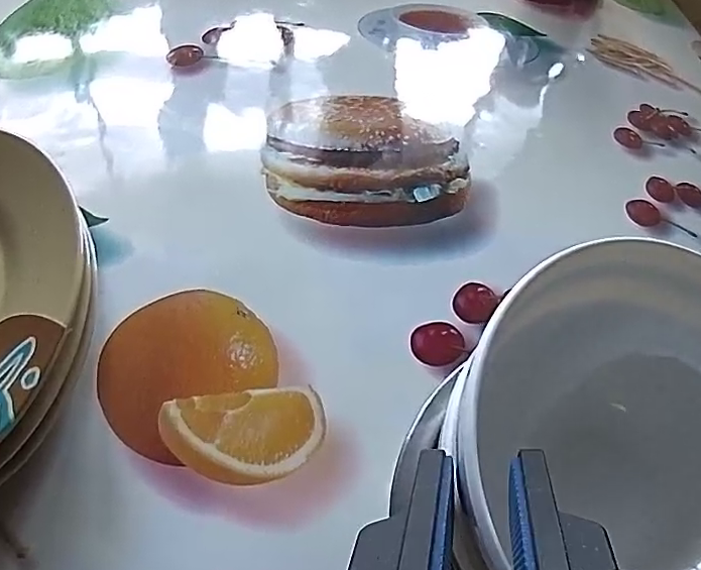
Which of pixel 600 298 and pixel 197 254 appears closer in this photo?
pixel 600 298

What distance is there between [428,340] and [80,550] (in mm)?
144

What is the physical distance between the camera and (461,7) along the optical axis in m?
0.365

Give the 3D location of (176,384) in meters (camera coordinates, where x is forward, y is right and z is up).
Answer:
(0.204, -0.060, -0.033)

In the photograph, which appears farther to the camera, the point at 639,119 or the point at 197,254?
the point at 639,119

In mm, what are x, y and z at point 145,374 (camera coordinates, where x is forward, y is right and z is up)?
(205, -72, -30)

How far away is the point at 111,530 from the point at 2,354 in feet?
0.207

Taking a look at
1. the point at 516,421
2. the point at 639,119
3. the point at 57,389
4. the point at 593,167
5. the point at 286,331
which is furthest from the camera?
the point at 639,119

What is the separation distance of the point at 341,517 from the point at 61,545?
9.3 centimetres

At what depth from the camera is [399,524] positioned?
0.093 meters

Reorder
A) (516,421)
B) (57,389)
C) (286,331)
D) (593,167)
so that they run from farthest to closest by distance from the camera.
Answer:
(593,167) > (286,331) > (57,389) > (516,421)

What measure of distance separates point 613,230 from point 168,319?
0.663 ft

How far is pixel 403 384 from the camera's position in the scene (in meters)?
0.216

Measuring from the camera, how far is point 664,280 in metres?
0.141

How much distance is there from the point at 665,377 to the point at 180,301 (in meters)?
0.164

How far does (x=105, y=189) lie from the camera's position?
24.4 cm

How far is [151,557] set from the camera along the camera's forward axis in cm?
17.2

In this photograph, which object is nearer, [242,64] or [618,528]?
[618,528]

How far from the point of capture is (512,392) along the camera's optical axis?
0.135 meters

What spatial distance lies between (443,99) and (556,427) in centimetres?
21.0

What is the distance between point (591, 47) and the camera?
36.7 cm

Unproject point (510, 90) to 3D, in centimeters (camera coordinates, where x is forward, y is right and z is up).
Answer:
(32.2, 8.5, 10.8)

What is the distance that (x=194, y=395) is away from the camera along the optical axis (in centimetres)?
20.3
